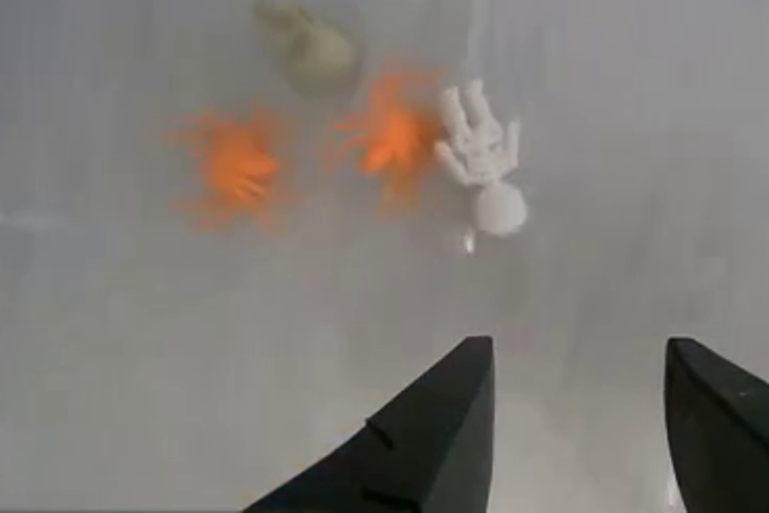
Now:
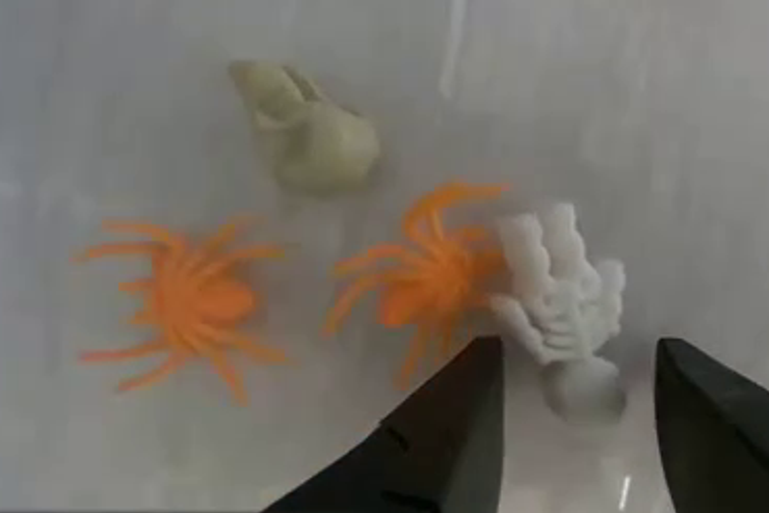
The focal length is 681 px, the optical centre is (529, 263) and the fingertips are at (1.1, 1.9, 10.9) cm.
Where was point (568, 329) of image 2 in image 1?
[480, 161]
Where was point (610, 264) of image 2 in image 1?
[512, 123]
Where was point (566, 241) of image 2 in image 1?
[477, 103]
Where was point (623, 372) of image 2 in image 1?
[534, 202]
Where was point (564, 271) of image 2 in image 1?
[477, 123]
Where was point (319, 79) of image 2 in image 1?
[312, 8]
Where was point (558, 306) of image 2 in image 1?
[472, 145]
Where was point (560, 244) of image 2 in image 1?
[474, 105]
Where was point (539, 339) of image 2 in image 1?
[462, 169]
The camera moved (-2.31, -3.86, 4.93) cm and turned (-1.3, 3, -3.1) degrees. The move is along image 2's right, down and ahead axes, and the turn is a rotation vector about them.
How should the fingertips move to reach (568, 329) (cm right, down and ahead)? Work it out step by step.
Same point in image 1: (480, 161)
Lens distortion: small
With the camera's turn undone = (480, 161) rotated by (1.3, -3, 3.1) degrees = (450, 141)
Disparity in y = 141 - 329 = -188 px
Pixels from centre = 141 - 263 = -122 px
Depth = (focal length · move down - pixels from centre · move ahead) / disparity = (681 · (-3.86) - (-122) · 4.93) / (-188) = (-2628.66 - (-601.46)) / (-188) = -2027.2 / (-188) = 10.8 cm
Right of the camera = (x - centre x) · depth / focal length = (568 - 529) · 10.8 / 681 = 0.6 cm
Down from the camera = (y - centre y) · depth / focal length = (329 - 263) · 10.8 / 681 = 1.0 cm
From the fingertips = (right, down, depth) - fingertips = (0.6, 1.0, 10.8) - (1.1, 1.9, 10.9) = (-0.5, -0.9, -0.1) cm
Would closing now pinch that exact spot? yes
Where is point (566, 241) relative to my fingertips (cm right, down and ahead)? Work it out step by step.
Same point in image 1: (477, 103)
Lens distortion: small
With the camera's turn undone = (477, 103) rotated by (1.3, -3, 3.1) degrees = (450, 82)
Disparity in y = 82 - 241 = -159 px
Pixels from centre = 82 - 263 = -181 px
Depth = (focal length · move down - pixels from centre · move ahead) / disparity = (681 · (-3.86) - (-181) · 4.93) / (-159) = (-2628.66 - (-892.33)) / (-159) = -1736.33 / (-159) = 10.9 cm
Right of the camera = (x - centre x) · depth / focal length = (566 - 529) · 10.9 / 681 = 0.6 cm
Down from the camera = (y - centre y) · depth / focal length = (241 - 263) · 10.9 / 681 = -0.4 cm
From the fingertips = (right, down, depth) - fingertips = (0.6, -0.4, 10.9) - (1.1, 1.9, 10.9) = (-0.5, -2.3, 0.0) cm
Would closing now pinch that exact spot? no
